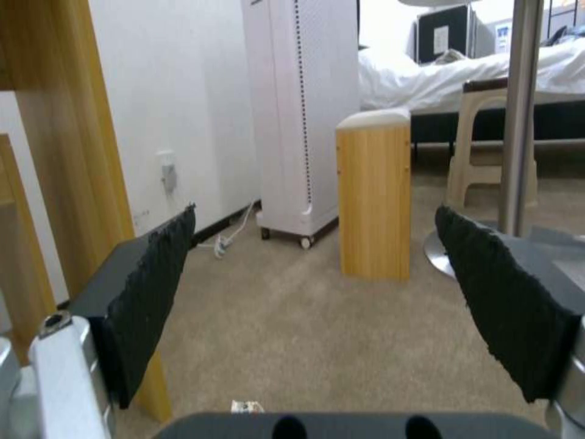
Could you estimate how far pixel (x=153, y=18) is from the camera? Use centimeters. Looks like 127.5 centimeters.
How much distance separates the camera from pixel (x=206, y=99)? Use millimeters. Estimated at 1527 millimeters.
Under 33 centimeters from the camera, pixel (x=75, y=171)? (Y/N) N.
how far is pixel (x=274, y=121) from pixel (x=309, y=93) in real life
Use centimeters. It comes to 17.5 centimeters.
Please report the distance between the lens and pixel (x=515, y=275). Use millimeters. It's roughly 83 millimeters from the lens.
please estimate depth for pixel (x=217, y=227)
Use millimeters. Depth: 1627 millimeters.
